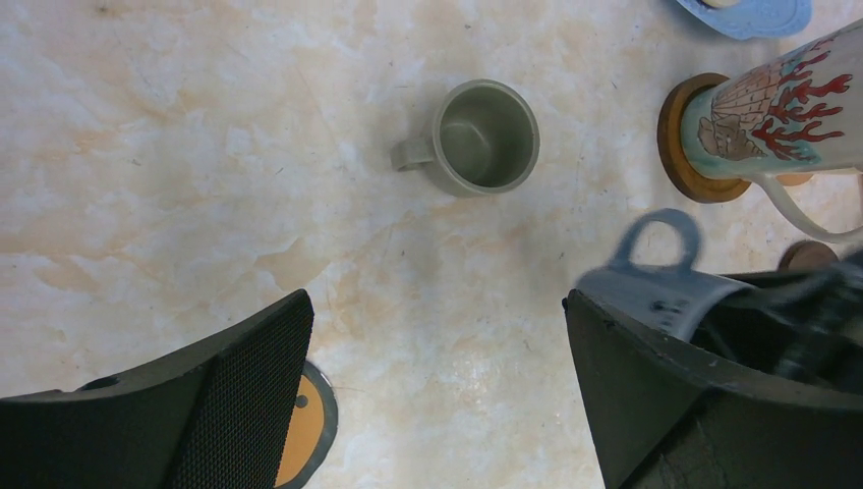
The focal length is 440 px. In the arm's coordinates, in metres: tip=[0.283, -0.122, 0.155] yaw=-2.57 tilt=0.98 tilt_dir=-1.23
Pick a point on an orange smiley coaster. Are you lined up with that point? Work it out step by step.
Orange smiley coaster: at (312, 427)
Where the gripper would land if lowered straight down: (366, 289)
Error right in the picture ≈ -0.031 m
Error up in the picture ≈ -0.083 m
Picture right, in the arm's axes = (cos(yaw), sin(yaw)) = (cos(-2.57), sin(-2.57)) = (-0.841, -0.541)
Picture up, in the arm's axes = (-sin(yaw), cos(yaw)) = (0.541, -0.841)
Move = error right × picture right + error up × picture up = -0.031 × (-0.841, -0.541) + (-0.083) × (0.541, -0.841) = (-0.019, 0.087) m
New position = tip + move = (0.283, -0.122) + (-0.019, 0.087) = (0.264, -0.035) m
Distance to move = √((-0.019)² + 0.087²) = 0.089 m
Lined up (within 0.02 m)? 0.089 ≥ 0.02, so no
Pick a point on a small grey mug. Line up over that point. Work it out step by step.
Small grey mug: at (474, 152)
Where the gripper would land if lowered straight down: (366, 289)
Error right in the picture ≈ 0.069 m
Error up in the picture ≈ 0.093 m
Picture right, in the arm's axes = (cos(yaw), sin(yaw)) = (cos(-2.57), sin(-2.57)) = (-0.841, -0.541)
Picture up, in the arm's axes = (-sin(yaw), cos(yaw)) = (0.541, -0.841)
Move = error right × picture right + error up × picture up = 0.069 × (-0.841, -0.541) + 0.093 × (0.541, -0.841) = (-0.008, -0.116) m
New position = tip + move = (0.283, -0.122) + (-0.008, -0.116) = (0.275, -0.238) m
Distance to move = √((-0.008)² + (-0.116)²) = 0.116 m
Lined up already (within 0.02 m)? 0.116 ≥ 0.02, so no
